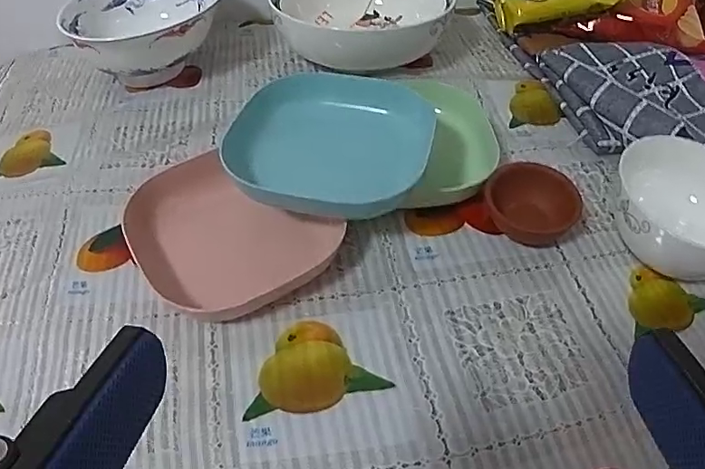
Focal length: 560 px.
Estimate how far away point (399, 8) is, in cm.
62.8
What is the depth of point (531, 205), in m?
0.412
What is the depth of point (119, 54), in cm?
46.1
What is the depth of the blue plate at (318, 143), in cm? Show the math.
Real size ≈ 14.5 cm
Endpoints: (225, 133), (429, 155)
Size in the image = √((429 - 225)² + (155 - 133)²) = 205 px
Distance from the camera = focal length × real size / size in the image = 560 × 14.5 / 205 = 39.6 cm
